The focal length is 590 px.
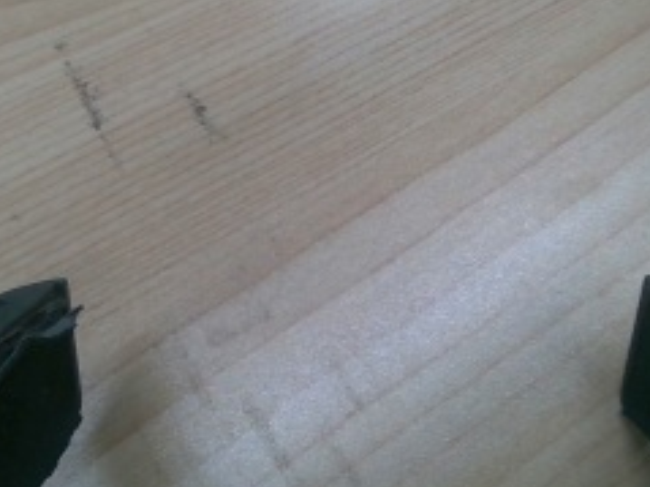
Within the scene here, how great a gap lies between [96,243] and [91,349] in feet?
0.073

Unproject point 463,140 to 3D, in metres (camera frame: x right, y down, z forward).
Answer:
(0.028, -0.021, 0.124)

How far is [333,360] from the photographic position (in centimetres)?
10.5

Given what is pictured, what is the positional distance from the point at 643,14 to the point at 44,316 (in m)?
0.136

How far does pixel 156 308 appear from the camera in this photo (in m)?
0.111

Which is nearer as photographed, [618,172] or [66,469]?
[66,469]

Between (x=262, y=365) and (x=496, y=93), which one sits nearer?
(x=262, y=365)

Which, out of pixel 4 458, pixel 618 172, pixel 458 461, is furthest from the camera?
pixel 618 172

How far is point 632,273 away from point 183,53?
0.105 m

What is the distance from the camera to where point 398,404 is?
10.2cm

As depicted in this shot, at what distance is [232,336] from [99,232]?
0.037 m

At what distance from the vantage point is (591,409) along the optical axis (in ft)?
0.328

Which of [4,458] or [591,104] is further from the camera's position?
[591,104]

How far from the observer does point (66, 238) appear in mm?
118

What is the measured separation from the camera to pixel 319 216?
0.118 metres

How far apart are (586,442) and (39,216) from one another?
0.368 feet

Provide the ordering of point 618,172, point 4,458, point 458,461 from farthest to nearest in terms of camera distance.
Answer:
point 618,172 → point 458,461 → point 4,458

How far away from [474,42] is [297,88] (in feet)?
0.133

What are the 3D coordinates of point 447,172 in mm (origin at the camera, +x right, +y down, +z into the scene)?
(24, -14, 121)

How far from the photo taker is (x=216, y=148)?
0.126 m

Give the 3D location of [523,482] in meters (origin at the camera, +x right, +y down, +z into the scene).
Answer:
(0.032, 0.039, 0.096)

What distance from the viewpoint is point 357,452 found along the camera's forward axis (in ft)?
0.323

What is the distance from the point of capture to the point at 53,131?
0.130 m
